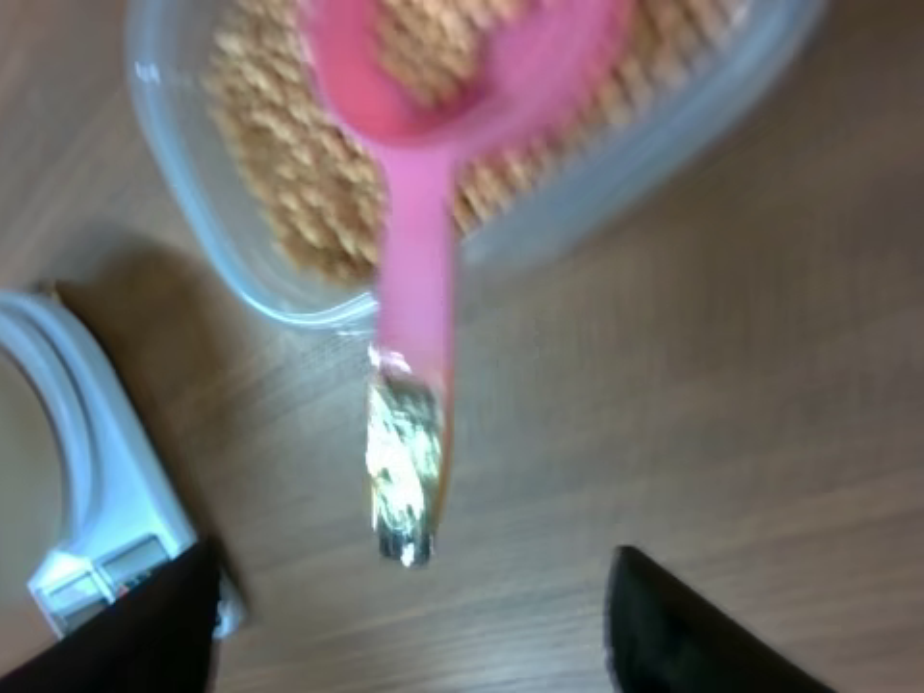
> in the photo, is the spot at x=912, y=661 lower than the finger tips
Yes.
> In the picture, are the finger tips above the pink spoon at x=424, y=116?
No.
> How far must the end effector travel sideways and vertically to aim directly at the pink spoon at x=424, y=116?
1 mm right; 59 mm up.
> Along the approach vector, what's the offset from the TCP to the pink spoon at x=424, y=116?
92 mm.
